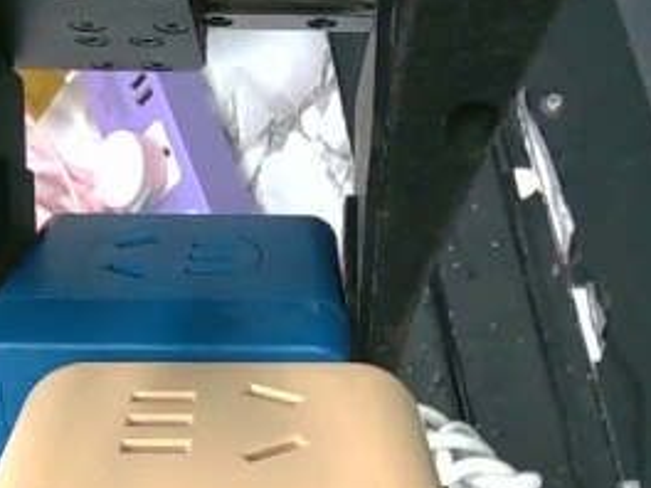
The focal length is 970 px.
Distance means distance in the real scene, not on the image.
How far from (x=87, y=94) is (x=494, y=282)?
9.40 inches

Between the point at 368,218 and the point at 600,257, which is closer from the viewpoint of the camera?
the point at 368,218

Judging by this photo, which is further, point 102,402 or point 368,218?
point 368,218

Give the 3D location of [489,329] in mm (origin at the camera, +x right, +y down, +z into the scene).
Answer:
(79, 42, 472)

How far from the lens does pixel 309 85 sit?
52.7 centimetres

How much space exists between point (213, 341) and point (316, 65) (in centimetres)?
40.3

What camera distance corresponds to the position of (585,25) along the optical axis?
0.527 meters

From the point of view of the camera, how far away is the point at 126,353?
0.140m

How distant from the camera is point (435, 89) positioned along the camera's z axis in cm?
13.4

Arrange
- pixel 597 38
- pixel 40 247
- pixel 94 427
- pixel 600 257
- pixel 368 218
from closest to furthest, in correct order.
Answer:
pixel 94 427
pixel 368 218
pixel 40 247
pixel 600 257
pixel 597 38

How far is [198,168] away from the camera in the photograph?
455 mm

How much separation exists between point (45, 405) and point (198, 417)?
2.0cm

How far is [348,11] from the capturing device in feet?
0.614

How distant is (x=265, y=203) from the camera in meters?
0.504

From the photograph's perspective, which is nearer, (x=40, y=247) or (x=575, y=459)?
(x=40, y=247)

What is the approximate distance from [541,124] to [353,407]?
0.406 meters

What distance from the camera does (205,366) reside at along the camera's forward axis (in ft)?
0.436

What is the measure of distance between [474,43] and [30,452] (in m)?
0.075

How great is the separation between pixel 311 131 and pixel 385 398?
1.301ft

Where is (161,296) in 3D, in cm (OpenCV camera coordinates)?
(-2.6, 0.9, 15.5)

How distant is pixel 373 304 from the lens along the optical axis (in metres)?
0.159

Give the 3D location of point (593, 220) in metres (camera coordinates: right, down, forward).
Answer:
(0.131, -0.010, 0.488)

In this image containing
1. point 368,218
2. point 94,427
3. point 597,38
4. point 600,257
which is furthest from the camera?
point 597,38
